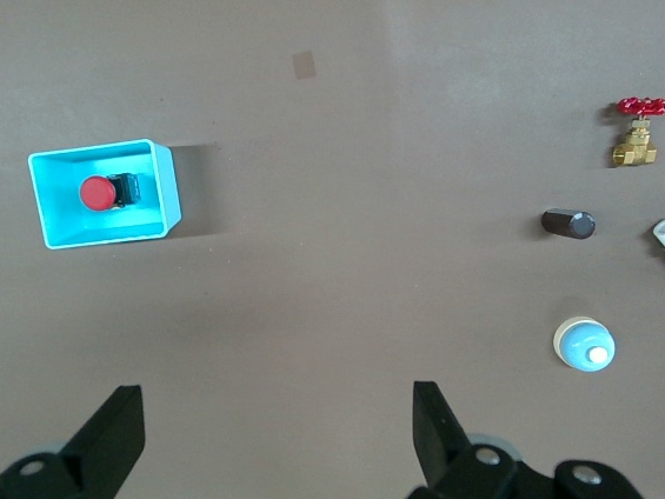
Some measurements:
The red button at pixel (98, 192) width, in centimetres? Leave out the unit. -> 3.9
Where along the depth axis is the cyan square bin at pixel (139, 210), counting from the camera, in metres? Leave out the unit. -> 0.576
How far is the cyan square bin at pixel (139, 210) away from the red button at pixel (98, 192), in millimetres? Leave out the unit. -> 83
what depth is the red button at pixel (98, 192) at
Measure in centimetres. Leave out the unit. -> 49.6
